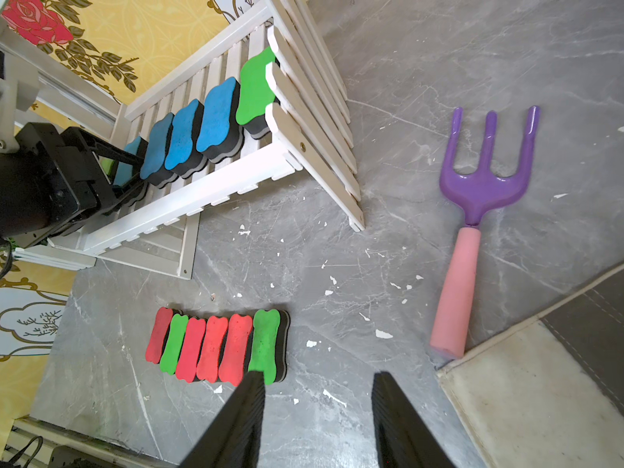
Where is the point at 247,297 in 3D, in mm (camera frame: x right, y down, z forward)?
(-83, 77, 342)

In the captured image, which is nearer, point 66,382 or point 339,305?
point 339,305

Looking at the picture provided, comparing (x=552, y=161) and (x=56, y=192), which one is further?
(x=552, y=161)

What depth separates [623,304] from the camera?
0.178m

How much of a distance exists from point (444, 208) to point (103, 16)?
0.784 m

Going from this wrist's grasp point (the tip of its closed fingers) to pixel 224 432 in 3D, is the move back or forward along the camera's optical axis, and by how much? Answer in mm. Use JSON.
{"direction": "back", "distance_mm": 30}

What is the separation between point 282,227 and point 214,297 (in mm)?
135

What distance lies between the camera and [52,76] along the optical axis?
0.308 metres

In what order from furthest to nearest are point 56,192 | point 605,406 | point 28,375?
point 28,375
point 56,192
point 605,406

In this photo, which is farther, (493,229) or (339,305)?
(339,305)

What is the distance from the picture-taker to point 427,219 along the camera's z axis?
266 millimetres

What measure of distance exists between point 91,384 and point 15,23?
0.745 m

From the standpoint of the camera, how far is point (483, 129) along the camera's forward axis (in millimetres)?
269

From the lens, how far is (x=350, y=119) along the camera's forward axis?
1.165ft

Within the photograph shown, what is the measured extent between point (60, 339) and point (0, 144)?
0.519m

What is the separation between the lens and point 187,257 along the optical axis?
403mm

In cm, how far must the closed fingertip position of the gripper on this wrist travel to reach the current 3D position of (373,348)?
17.4

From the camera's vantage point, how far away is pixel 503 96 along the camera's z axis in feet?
0.885

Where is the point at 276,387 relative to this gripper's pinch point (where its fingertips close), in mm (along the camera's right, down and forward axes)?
(-40, 104, 190)

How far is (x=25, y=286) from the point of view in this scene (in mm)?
560

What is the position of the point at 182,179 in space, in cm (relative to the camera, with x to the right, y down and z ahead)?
(-12.3, -4.8, 25.1)

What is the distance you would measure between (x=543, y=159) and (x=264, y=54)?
258 mm

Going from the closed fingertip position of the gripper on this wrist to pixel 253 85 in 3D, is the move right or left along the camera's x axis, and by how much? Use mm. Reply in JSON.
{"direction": "left", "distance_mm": 47}

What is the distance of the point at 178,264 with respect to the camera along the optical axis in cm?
39.4

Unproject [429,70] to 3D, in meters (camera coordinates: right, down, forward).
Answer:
(0.144, -0.186, 0.321)

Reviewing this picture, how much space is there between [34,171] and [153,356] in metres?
0.263

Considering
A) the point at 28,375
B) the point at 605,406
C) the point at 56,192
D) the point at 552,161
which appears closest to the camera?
the point at 605,406
